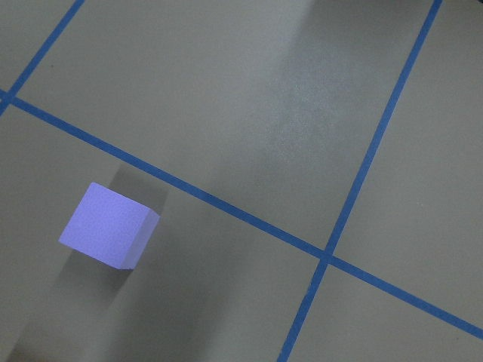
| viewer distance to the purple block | 31.4 cm |
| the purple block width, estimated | 7.6 cm |
